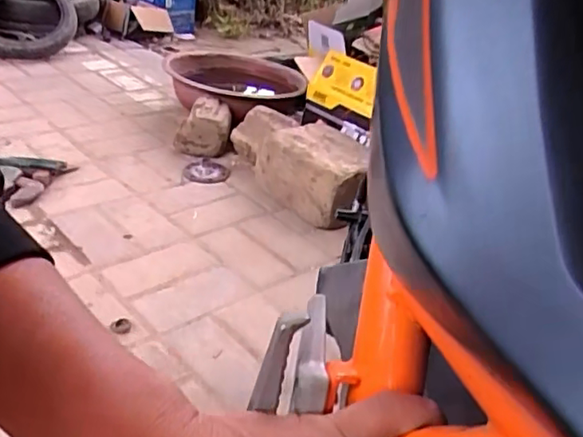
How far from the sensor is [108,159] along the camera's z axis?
136.9cm

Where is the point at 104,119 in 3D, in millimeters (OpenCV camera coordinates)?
(-480, -255, 1543)

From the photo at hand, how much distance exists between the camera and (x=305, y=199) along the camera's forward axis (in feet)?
4.079

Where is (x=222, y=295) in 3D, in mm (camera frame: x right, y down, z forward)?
(-122, 135, 1055)

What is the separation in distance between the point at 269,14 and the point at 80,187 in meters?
1.604

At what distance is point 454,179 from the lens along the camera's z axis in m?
0.149

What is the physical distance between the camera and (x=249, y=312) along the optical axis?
39.89 inches

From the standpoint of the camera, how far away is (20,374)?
0.805ft

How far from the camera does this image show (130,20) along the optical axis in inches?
84.41

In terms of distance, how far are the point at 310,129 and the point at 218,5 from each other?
1341mm

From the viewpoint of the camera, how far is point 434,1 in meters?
0.159

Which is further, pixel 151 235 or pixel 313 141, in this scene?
pixel 313 141

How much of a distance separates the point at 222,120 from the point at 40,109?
1.723 ft

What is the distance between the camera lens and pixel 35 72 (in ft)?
5.929

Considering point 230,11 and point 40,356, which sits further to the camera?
point 230,11

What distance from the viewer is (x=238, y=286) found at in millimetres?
1066

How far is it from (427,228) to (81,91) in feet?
5.636

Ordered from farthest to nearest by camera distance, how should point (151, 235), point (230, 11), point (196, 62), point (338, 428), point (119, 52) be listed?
point (230, 11)
point (119, 52)
point (196, 62)
point (151, 235)
point (338, 428)

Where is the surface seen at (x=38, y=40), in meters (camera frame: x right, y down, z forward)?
(-0.791, -0.557, 1.878)

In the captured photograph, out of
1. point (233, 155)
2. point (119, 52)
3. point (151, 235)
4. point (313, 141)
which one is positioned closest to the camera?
point (151, 235)

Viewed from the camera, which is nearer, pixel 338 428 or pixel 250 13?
pixel 338 428

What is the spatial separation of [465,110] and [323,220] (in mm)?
1073

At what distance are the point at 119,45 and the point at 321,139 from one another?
3.609 ft
